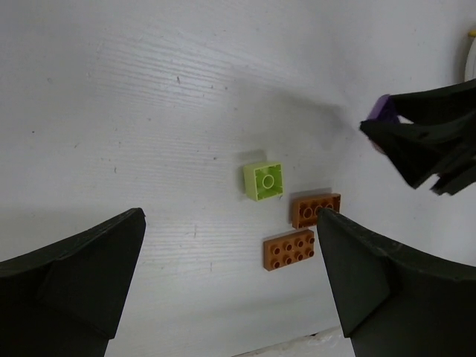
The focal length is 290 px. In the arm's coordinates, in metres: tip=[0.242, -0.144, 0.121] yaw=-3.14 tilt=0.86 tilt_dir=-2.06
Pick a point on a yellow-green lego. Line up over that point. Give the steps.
Yellow-green lego: pixel (263, 176)
Spot straight below the gripper: (168, 183)
Gap right in the image ≈ 0.082 m
Gap up in the image ≈ 0.003 m
Image right, in the arm's axes = (cos(yaw), sin(yaw)) = (cos(-3.14), sin(-3.14)) = (-1.000, -0.002)
Image up, in the arm's axes = (-sin(yaw), cos(yaw)) = (0.002, -1.000)
Move = gap right · image right + gap up · image up = 0.082 · (-1.000, -0.002) + 0.003 · (0.002, -1.000) = (-0.082, -0.003) m
Goal = tip + move = (0.242, -0.144) + (-0.082, -0.003) = (0.160, -0.147) m
Length of the move = √((-0.082)² + (-0.003)²) = 0.082 m
Lined up before the move (within 0.02 m)? 0.082 ≥ 0.02, so no
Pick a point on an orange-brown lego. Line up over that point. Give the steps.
Orange-brown lego: pixel (288, 249)
Spot straight below the gripper: (168, 183)
Gap right in the image ≈ 0.124 m
Gap up in the image ≈ -0.081 m
Image right, in the arm's axes = (cos(yaw), sin(yaw)) = (cos(-3.14), sin(-3.14)) = (-1.000, -0.002)
Image up, in the arm's axes = (-sin(yaw), cos(yaw)) = (0.002, -1.000)
Move = gap right · image right + gap up · image up = 0.124 · (-1.000, -0.002) + (-0.081) · (0.002, -1.000) = (-0.124, 0.081) m
Goal = tip + move = (0.242, -0.144) + (-0.124, 0.081) = (0.118, -0.063) m
Length of the move = √((-0.124)² + 0.081²) = 0.148 m
Lined up before the move (within 0.02 m)? 0.148 ≥ 0.02, so no
